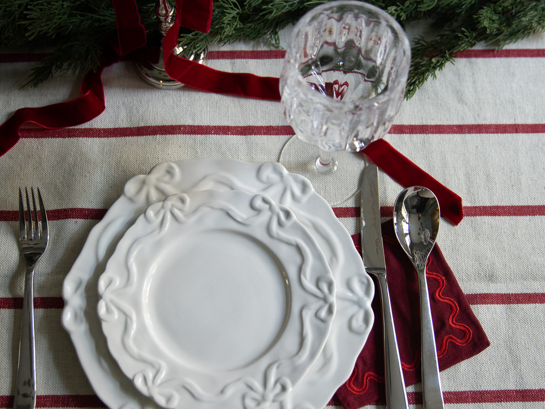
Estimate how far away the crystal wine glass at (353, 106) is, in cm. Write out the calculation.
Edges: (360, 1), (315, 189)
Physical size ≈ 20.9 cm
Size in pixels = √((360 − 315)² + (189 − 1)²) = 193 px
Focal length ≈ 560 px
Depth = focal length × physical size ÷ size in pixels = 560 × 20.9 ÷ 193 = 60.6 cm
